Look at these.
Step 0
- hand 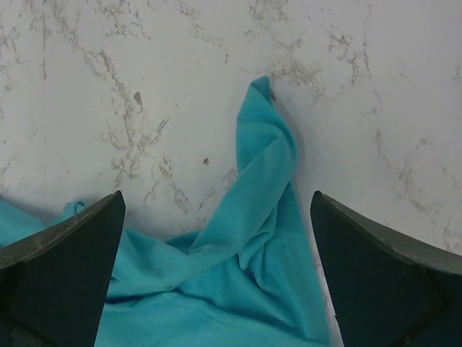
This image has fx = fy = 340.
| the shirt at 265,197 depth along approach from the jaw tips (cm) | 5.6 |
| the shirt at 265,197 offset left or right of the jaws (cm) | 3.5 to the right |
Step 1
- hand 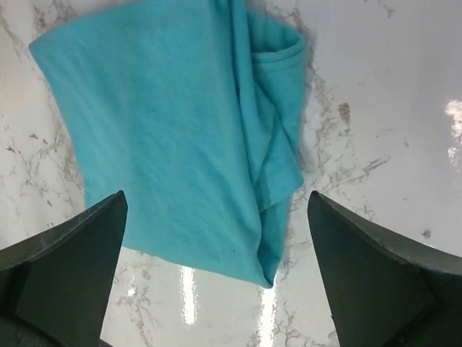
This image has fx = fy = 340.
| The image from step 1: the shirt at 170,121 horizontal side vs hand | left |
